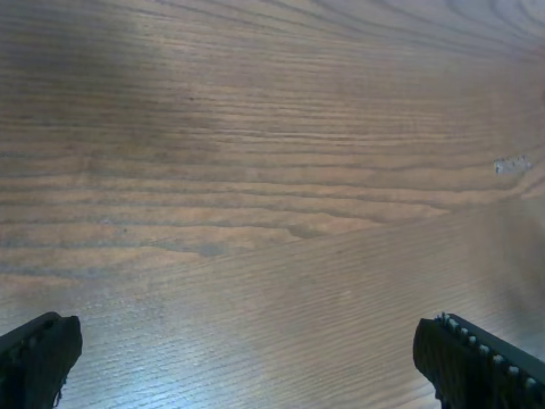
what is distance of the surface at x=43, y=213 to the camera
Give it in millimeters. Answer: 223 mm from the camera.
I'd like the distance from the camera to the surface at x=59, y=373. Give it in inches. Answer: 3.5 in, roughly.
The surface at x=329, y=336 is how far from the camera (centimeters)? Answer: I'd estimate 31.4 cm.
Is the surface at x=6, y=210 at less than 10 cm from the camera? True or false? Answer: false
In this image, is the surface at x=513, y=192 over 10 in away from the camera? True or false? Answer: true
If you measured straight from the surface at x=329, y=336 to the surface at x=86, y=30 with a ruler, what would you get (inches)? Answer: Somewhere around 11.9 in.
